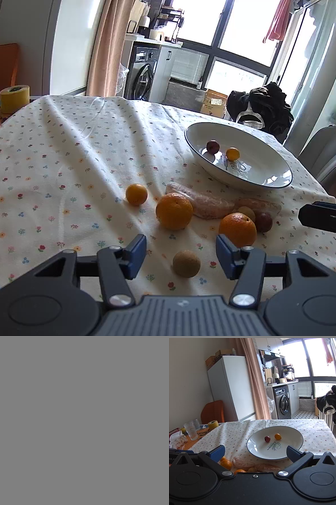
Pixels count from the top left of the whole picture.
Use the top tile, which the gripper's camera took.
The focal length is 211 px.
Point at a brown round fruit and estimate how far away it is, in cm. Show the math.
Position in the image: (187, 263)
Edges: (172, 259), (200, 268)
Size in the image = √((200 − 172)² + (268 − 259)²) = 29 px
Actual size ≈ 2.6 cm
Distance from the camera = focal length × actual size / size in the image = 211 × 2.6 / 29 = 18.9 cm
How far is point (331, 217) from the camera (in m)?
0.141
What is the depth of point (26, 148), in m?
0.261
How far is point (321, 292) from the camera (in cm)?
5.4
